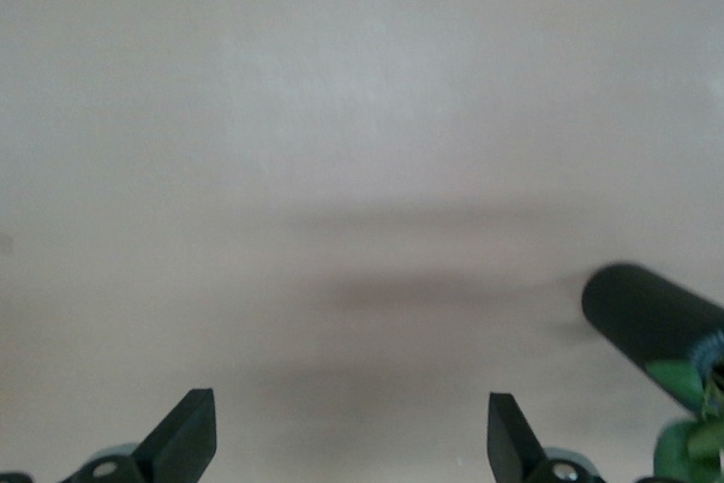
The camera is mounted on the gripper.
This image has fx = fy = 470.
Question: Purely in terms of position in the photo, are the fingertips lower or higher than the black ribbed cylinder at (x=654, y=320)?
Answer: lower

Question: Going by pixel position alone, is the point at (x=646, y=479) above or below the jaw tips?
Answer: below

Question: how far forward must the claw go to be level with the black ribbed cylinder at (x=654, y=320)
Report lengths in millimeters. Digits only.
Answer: 265

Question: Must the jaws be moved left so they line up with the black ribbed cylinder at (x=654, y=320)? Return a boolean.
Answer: false

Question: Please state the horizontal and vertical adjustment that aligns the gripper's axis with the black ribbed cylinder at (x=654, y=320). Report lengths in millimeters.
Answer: right: 267; down: 54

